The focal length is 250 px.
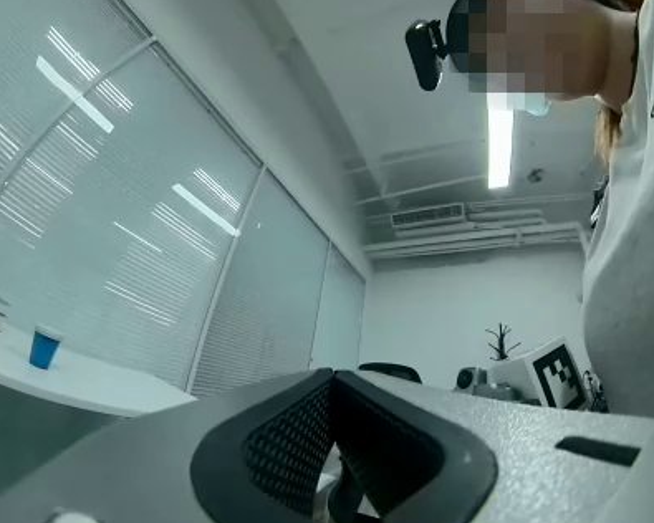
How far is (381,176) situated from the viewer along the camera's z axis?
9.879 feet

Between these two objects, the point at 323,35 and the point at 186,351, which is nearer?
the point at 186,351

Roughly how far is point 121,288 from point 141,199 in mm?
414

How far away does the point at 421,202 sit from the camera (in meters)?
3.258

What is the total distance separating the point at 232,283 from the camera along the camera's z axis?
4.732ft

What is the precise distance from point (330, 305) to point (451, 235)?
1770 mm

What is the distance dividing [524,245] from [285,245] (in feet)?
10.230

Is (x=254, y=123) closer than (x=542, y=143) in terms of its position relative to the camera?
Yes

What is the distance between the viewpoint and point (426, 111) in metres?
2.135

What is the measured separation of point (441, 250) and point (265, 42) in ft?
10.136

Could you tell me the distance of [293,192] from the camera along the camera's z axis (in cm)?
204.9

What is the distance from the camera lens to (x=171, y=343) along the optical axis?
1078mm

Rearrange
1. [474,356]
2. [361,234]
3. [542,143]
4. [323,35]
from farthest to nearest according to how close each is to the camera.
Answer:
[361,234], [474,356], [542,143], [323,35]

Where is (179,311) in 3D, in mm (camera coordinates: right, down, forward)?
(-728, 256, 1138)

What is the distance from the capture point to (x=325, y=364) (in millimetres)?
2292

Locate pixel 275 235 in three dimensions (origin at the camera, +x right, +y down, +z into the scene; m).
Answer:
(-0.384, -0.190, 1.837)

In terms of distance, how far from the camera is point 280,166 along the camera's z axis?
1915mm

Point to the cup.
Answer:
(45, 348)
